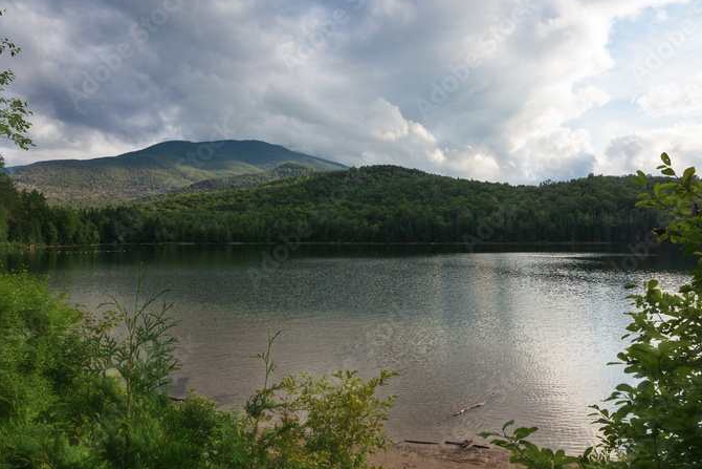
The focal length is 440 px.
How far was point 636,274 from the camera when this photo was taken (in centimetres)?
5088

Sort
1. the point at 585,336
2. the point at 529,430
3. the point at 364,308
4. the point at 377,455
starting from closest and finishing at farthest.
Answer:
1. the point at 529,430
2. the point at 377,455
3. the point at 585,336
4. the point at 364,308

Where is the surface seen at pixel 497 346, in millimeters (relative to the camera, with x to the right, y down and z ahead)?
(8034, 6034, 23145)

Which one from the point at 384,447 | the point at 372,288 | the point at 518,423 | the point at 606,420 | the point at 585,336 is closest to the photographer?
the point at 606,420

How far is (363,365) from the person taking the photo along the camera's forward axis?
65.9 ft

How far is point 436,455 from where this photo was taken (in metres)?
11.8

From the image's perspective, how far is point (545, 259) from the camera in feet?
240

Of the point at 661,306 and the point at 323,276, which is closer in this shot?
the point at 661,306

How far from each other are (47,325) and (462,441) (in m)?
10.6

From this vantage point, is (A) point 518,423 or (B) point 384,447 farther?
(A) point 518,423

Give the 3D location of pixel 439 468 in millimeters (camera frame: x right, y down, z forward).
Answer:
(2283, 5795, 10913)

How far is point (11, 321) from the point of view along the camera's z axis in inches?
333

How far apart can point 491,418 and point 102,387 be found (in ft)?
46.6

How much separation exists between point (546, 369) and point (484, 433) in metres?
19.7

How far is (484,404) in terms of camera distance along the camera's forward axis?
51.6 ft

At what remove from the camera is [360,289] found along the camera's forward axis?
42670 millimetres

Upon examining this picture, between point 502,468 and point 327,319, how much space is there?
1959 cm

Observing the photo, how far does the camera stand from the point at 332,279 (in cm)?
4972

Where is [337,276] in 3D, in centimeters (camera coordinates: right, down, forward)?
(-109, 485, 5249)

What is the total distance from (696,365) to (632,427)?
0.54 meters

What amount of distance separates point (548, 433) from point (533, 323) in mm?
15824

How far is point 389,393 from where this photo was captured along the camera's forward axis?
16620 mm

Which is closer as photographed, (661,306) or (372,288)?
(661,306)
